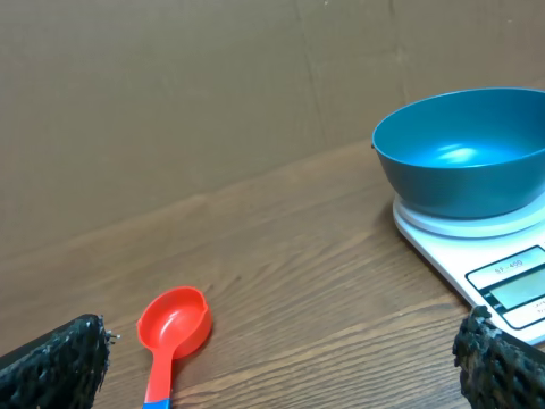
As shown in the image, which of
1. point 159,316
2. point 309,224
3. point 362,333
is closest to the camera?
point 362,333

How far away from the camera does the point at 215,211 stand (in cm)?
54.7

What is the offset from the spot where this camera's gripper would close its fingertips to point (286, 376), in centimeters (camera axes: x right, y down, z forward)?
(0.8, 9.6, 18.3)

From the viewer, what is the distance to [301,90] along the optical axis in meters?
0.580

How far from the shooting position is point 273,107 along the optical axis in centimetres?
58.5

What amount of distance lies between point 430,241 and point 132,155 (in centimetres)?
46.0

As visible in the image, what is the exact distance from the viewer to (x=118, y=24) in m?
0.506

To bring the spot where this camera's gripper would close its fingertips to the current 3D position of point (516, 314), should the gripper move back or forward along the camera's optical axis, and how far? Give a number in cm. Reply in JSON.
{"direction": "forward", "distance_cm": 15.0}

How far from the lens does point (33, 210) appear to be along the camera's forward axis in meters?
0.603

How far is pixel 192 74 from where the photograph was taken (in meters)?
0.547

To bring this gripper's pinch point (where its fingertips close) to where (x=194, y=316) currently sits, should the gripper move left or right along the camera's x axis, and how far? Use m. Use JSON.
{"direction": "left", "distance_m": 0.075}

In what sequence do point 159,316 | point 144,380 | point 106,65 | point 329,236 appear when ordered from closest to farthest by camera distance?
1. point 144,380
2. point 159,316
3. point 329,236
4. point 106,65

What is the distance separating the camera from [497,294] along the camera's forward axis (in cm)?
26.1

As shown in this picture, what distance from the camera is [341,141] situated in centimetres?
62.6

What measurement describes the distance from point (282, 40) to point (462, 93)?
27.7 cm

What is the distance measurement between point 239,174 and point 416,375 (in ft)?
1.448

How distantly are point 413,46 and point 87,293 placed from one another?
59.0cm

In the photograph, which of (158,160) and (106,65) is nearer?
(106,65)

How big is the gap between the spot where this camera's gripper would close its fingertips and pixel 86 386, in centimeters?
4.9

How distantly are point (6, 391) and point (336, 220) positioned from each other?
390 mm

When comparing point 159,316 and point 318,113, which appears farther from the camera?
point 318,113

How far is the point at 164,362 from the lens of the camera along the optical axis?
0.298 meters

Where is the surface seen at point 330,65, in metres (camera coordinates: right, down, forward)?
(0.091, -0.216, 0.569)

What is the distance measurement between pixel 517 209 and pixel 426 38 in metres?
0.388

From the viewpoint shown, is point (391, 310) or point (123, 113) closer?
point (391, 310)

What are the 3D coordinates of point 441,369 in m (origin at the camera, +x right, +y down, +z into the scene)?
(0.115, 0.113, 0.246)

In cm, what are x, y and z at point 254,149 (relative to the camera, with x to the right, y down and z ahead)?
(-2.8, -9.1, 61.1)
